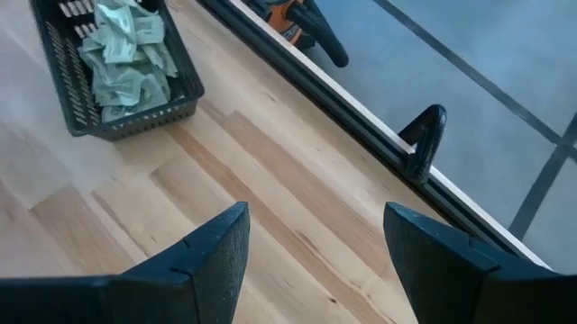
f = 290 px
Aiming the end effector at the small black slatted plastic basket at pixel column 65, row 16 requires, in the camera image, a move up.
Along the gripper's pointing direction, the small black slatted plastic basket at pixel column 65, row 16 lies ahead of the fingertips by 0.23 metres.
For the fingertips to be even with the black frame rail at pixel column 401, row 162, the arm must advance 0.20 metres.
